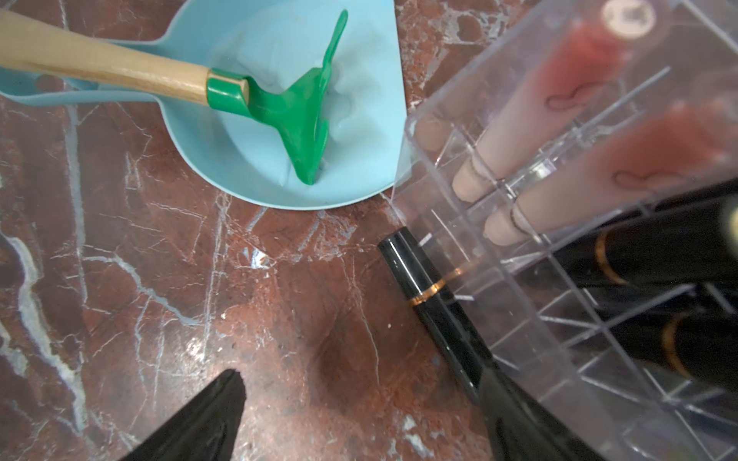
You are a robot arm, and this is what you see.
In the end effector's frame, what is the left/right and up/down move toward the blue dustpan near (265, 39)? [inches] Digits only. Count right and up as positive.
[-2.5, 4.6]

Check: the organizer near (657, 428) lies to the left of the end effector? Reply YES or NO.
NO

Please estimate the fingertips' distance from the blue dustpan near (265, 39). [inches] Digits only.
7.6

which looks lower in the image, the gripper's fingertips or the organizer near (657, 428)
the organizer near (657, 428)

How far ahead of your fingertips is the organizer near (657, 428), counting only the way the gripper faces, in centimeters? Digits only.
0.8

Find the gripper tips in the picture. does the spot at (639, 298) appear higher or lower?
higher

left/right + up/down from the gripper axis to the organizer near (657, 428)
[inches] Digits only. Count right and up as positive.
[5.3, -1.6]

